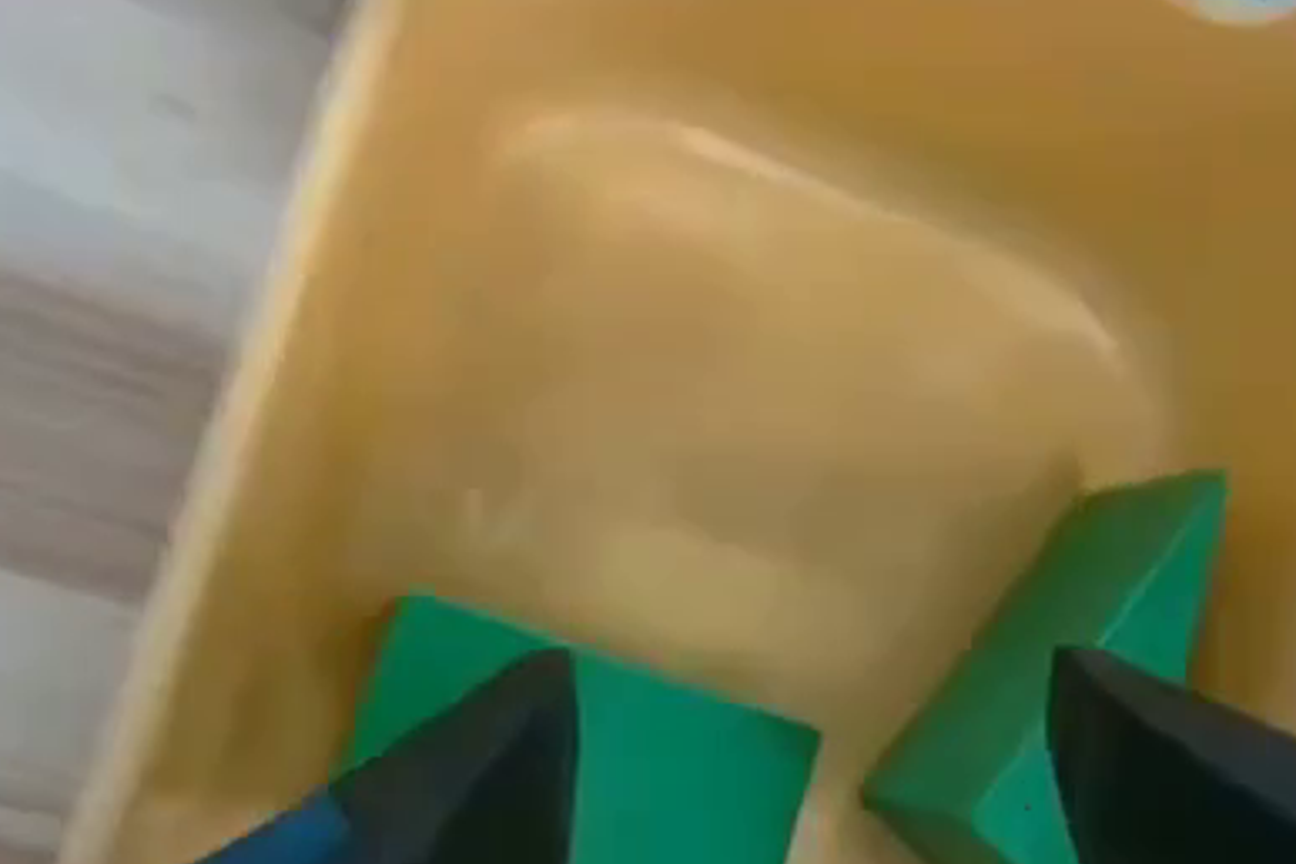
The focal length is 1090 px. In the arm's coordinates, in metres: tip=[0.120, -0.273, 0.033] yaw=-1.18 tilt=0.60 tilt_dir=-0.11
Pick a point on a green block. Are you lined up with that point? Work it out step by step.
Green block: at (1110, 597)
Going straight down, the gripper lands at: (737, 689)
Gap right in the picture ≈ 0.048 m
Gap up in the picture ≈ 0.013 m
Picture right, in the arm's axes = (cos(yaw), sin(yaw)) = (cos(-1.18), sin(-1.18)) = (0.381, -0.925)
Picture up, in the arm's axes = (-sin(yaw), cos(yaw)) = (0.925, 0.381)
Move = gap right * picture right + gap up * picture up = 0.048 * (0.381, -0.925) + 0.013 * (0.925, 0.381) = (0.030, -0.039) m
New position = tip + move = (0.120, -0.273) + (0.030, -0.039) = (0.150, -0.312) m
Distance to move = sqrt(0.030^2 + (-0.039)^2) = 0.049 m
Lined up (within 0.02 m)? 0.049 >= 0.02, so no
